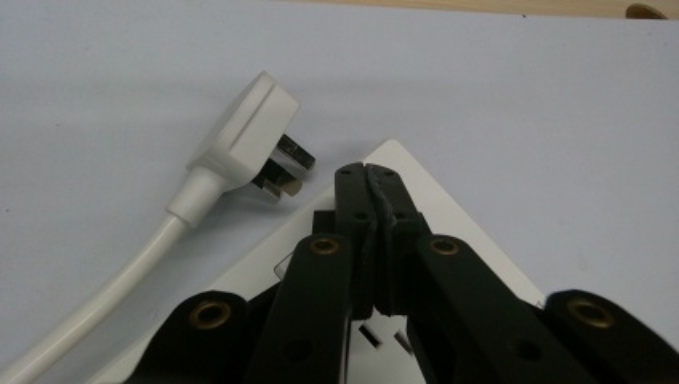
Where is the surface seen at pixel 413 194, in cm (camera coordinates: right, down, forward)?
(2.5, 0.1, 12.0)

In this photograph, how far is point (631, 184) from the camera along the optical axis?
6.95 inches

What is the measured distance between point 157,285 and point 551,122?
0.194m

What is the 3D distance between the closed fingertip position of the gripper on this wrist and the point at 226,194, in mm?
55

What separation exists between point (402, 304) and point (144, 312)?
0.085m

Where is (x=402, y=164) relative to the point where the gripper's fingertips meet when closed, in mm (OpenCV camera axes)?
(12, -12, 11)

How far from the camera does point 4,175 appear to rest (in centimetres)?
11.5

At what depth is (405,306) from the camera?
0.078m

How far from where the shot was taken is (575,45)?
0.669ft

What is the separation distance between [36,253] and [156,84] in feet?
0.239

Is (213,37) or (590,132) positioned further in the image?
(590,132)

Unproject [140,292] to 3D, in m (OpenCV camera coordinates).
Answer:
(-0.065, 0.033, 0.113)

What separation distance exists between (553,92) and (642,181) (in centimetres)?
6.5

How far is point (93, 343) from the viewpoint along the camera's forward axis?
0.347 ft

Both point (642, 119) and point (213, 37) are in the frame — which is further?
point (642, 119)

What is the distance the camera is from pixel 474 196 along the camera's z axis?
0.154 metres

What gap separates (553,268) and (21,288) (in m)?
0.196

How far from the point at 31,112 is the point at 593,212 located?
0.783 feet

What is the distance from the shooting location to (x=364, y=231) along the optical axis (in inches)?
3.13

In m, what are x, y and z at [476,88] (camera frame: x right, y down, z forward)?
(0.069, -0.052, 0.175)

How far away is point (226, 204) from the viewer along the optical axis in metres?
0.129

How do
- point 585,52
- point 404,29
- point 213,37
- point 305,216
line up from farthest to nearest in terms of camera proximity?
point 585,52 > point 404,29 > point 213,37 > point 305,216

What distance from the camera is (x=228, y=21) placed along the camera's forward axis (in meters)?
0.156

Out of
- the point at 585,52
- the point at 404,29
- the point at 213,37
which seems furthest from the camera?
the point at 585,52

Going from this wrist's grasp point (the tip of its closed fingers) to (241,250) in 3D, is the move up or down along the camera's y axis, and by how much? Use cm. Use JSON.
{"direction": "down", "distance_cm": 1.9}

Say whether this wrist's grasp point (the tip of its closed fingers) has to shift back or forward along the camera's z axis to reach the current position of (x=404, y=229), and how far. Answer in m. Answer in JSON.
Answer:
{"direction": "back", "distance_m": 0.034}

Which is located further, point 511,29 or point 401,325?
point 511,29
